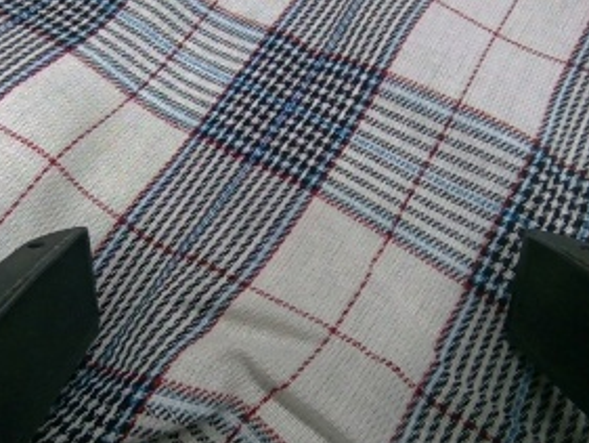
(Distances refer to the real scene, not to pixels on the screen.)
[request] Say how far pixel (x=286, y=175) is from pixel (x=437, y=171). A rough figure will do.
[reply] 5 cm
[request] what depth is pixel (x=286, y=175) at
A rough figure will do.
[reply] 14 cm
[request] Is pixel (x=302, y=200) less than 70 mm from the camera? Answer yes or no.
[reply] no
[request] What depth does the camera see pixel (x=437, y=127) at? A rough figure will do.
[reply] 15 cm
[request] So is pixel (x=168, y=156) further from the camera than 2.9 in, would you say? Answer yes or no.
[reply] yes
